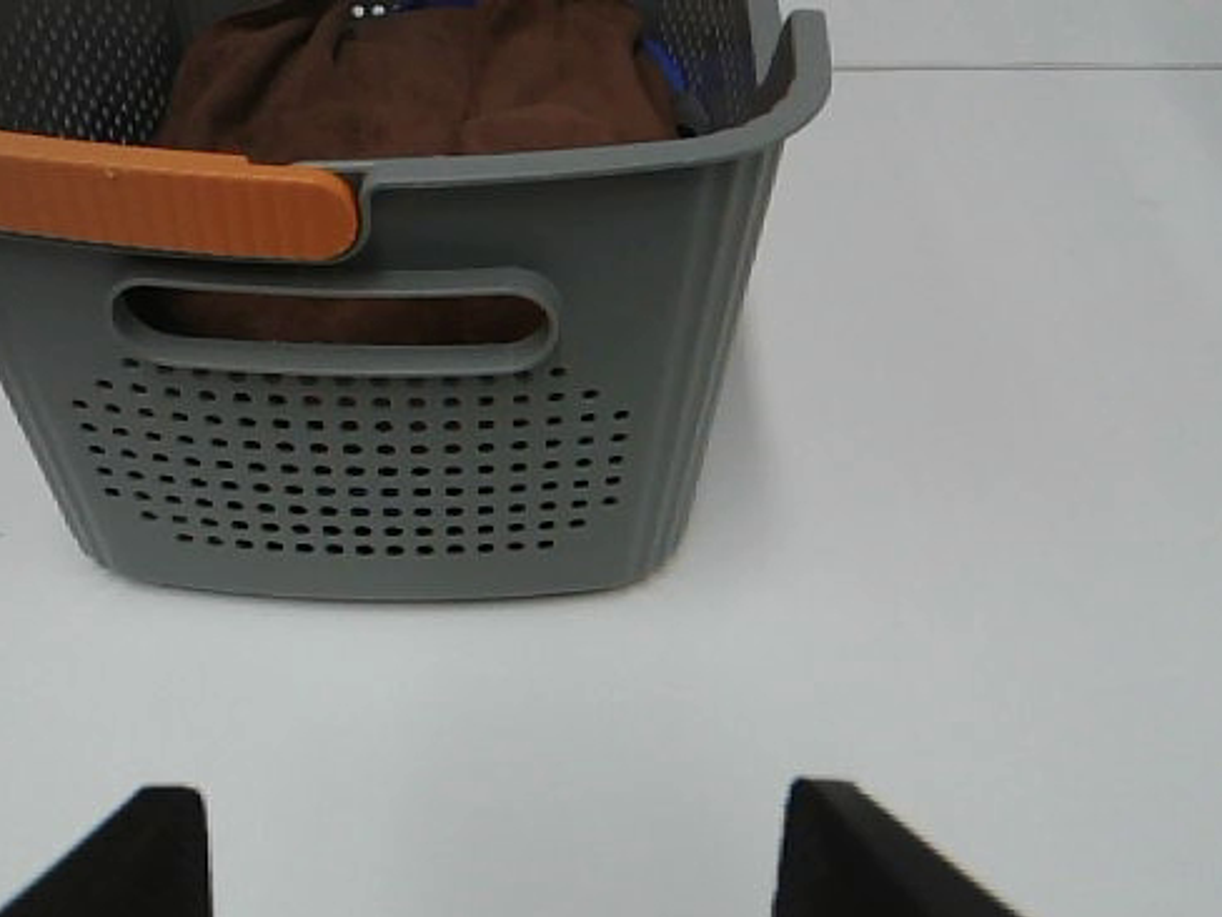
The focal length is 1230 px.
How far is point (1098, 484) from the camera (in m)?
0.490
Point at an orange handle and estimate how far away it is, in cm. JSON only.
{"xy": [151, 199], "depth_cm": 29.9}
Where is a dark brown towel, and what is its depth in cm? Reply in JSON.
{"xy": [296, 81], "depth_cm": 48.1}
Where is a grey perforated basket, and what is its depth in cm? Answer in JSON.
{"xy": [512, 469], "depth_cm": 38.5}
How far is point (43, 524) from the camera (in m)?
0.473
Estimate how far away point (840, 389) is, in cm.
52.4
